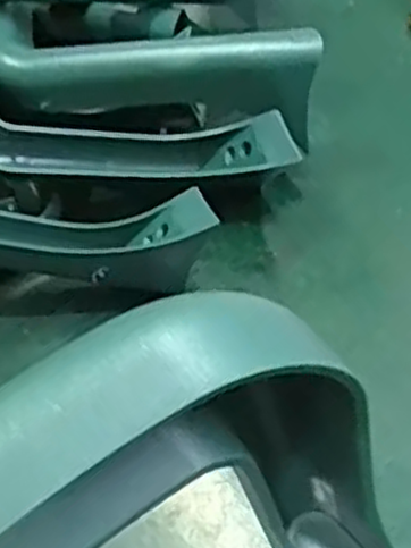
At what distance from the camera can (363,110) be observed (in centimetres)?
48.2

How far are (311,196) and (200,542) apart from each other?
0.204 metres

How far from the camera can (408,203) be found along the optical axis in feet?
1.438

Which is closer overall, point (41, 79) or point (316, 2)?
point (41, 79)

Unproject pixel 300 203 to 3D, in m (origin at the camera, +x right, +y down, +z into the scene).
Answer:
(0.052, -0.038, 0.445)

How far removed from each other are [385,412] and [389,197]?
0.445 feet

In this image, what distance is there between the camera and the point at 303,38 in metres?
0.393

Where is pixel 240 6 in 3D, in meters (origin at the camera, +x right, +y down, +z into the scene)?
(0.021, -0.154, 0.489)

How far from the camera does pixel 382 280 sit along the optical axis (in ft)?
1.338

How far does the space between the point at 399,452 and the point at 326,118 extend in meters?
0.212

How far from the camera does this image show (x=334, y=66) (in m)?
0.495

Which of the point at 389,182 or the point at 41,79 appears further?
the point at 389,182

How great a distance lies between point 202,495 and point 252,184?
0.177 m

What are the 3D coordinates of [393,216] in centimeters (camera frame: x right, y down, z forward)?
(10.1, -3.1, 43.4)

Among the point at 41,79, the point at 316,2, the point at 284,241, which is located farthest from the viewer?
the point at 316,2

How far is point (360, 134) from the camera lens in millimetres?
473

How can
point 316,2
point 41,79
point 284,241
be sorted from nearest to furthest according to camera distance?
point 41,79, point 284,241, point 316,2

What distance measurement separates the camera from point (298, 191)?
44.9 cm

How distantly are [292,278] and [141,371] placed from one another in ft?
1.005

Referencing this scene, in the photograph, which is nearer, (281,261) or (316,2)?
(281,261)

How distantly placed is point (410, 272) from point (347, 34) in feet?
0.576

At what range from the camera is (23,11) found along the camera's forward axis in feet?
1.422

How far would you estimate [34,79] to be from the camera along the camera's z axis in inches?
15.34
